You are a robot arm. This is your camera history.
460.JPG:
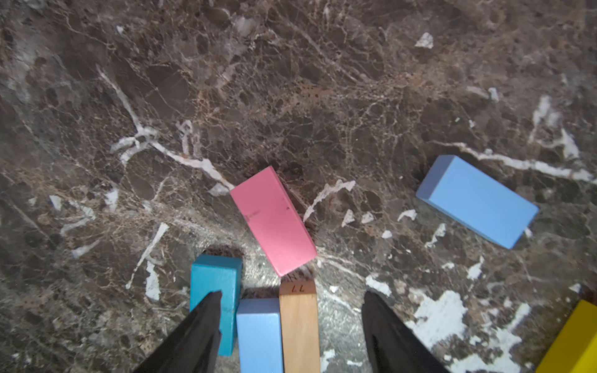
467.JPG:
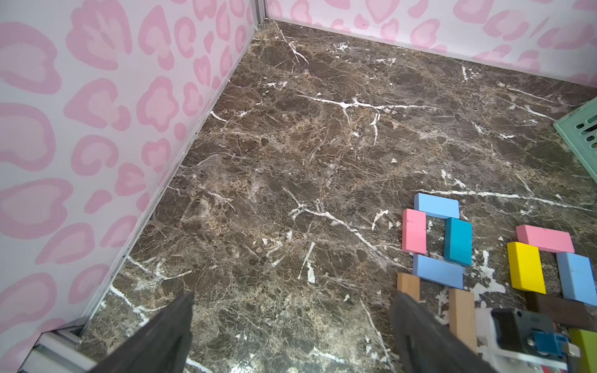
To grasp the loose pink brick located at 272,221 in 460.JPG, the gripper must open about 0.03 m.
